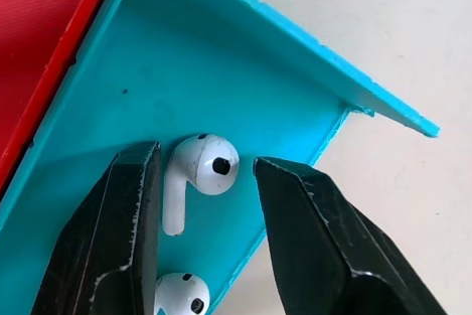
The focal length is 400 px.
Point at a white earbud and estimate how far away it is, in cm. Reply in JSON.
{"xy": [203, 159], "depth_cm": 9.7}
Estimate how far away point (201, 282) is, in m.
0.109
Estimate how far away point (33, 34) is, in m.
0.083
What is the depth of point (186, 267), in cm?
11.2
